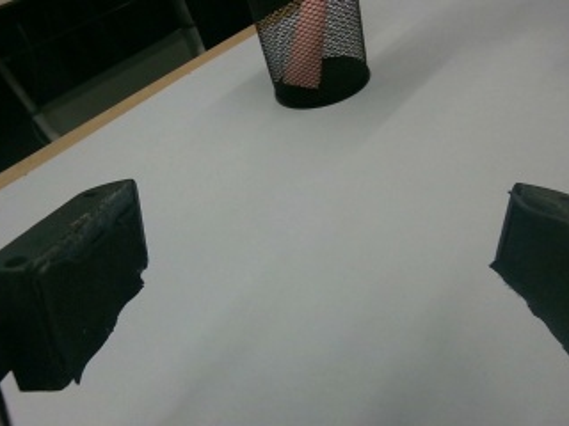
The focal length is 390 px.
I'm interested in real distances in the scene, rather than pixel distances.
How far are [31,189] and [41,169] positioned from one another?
0.103ft

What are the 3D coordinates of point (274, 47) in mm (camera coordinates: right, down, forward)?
(-7, -124, 288)

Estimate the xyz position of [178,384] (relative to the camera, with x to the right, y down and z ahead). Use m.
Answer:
(-0.044, 0.072, 0.162)

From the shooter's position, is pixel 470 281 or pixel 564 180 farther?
pixel 564 180

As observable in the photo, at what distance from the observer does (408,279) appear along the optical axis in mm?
170

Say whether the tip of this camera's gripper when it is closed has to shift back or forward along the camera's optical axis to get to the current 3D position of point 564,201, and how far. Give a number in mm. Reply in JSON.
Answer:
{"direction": "back", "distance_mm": 30}

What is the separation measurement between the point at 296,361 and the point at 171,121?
279 mm

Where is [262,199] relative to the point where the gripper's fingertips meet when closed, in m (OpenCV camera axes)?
(-0.021, -0.004, 0.134)

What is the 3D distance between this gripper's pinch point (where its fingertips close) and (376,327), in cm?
7.8

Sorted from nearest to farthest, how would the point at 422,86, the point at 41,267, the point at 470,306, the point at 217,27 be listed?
the point at 41,267 < the point at 470,306 < the point at 422,86 < the point at 217,27

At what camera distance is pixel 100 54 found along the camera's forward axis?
1.623 m

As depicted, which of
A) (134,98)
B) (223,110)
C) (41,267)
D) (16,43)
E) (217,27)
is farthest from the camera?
(217,27)

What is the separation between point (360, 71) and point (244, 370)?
244 millimetres

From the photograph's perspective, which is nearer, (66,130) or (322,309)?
(322,309)

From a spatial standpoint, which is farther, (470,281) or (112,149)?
(112,149)

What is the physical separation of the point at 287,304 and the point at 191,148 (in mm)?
185

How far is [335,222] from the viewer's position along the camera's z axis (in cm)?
20.9

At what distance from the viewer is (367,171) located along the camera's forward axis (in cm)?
23.4

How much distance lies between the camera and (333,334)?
0.160m

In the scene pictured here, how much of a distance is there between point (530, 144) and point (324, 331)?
160 mm

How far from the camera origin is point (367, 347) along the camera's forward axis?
5.97 inches

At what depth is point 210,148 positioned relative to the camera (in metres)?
0.307

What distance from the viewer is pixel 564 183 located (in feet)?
0.612

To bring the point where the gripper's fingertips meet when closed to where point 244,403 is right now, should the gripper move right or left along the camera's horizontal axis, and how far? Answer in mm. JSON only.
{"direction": "left", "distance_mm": 23}

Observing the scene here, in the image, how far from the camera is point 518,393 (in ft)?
0.411

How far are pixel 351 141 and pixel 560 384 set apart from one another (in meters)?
0.180

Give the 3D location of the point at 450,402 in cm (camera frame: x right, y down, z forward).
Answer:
(5.7, 6.4, 12.9)
